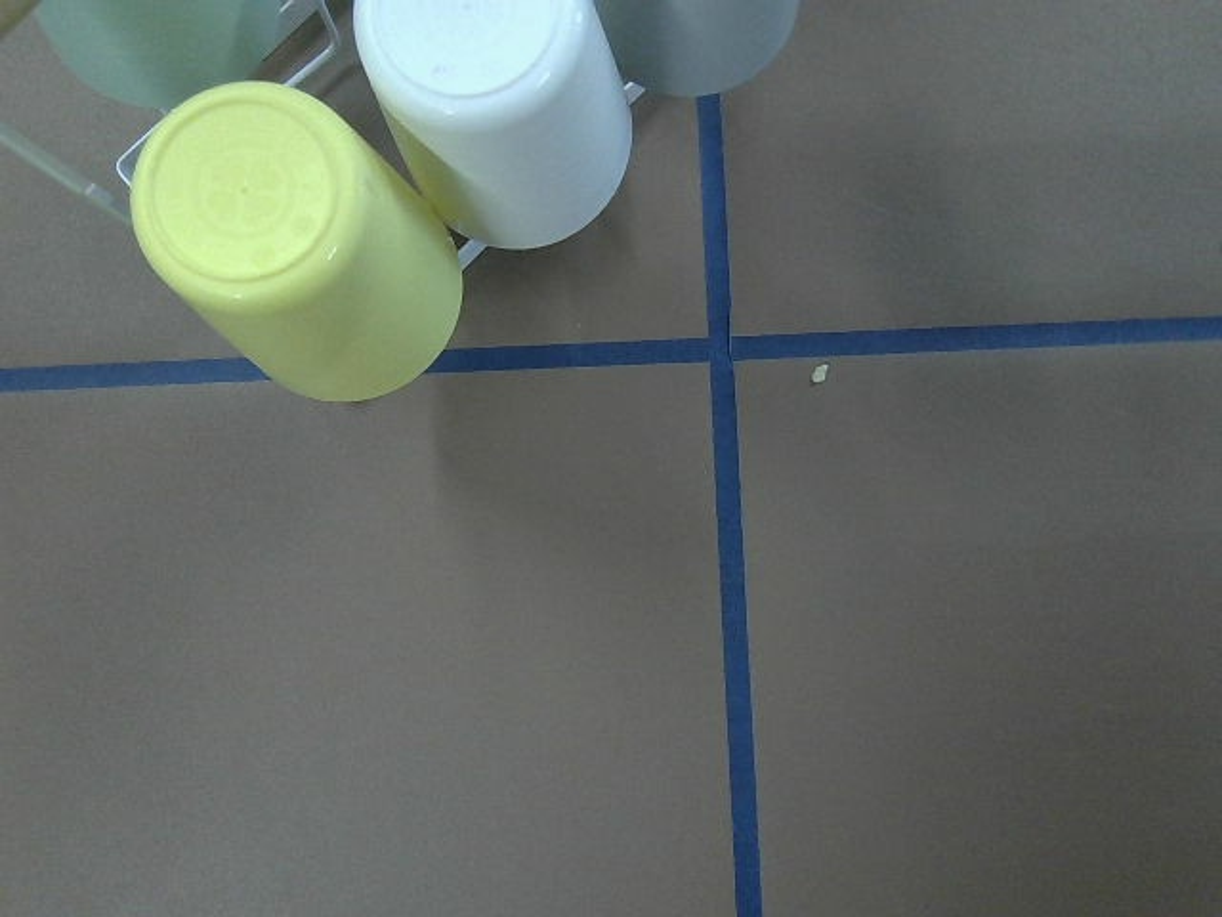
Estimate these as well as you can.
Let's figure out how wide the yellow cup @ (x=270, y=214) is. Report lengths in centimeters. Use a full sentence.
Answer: The physical width of the yellow cup @ (x=270, y=214) comes out to 5.9 cm.
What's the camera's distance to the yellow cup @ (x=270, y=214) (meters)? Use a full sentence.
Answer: From the lens, the yellow cup @ (x=270, y=214) is about 0.206 m away.
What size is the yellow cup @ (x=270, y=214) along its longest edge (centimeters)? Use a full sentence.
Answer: The physical length of the yellow cup @ (x=270, y=214) comes to roughly 9.7 cm.
